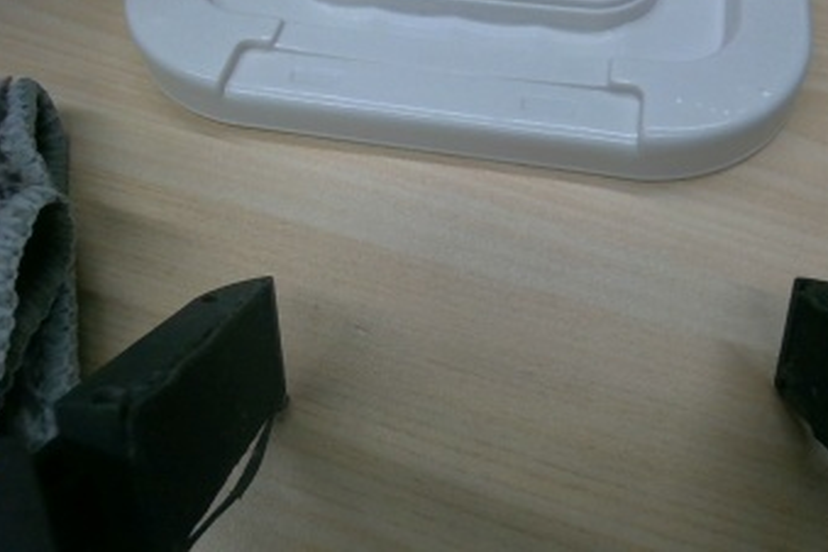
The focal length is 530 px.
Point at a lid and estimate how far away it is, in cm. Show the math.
Position in the image: (479, 86)
Edges: (157, 73), (802, 73)
Apparent size = 802 - 157 = 645 px
Real size: about 14.4 cm
Distance = focal length * real size / apparent size = 530 * 14.4 / 645 = 11.8 cm
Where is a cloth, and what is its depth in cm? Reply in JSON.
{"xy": [13, 247], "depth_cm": 8.5}
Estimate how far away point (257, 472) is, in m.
0.093
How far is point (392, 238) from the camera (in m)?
0.113
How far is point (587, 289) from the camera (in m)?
0.107
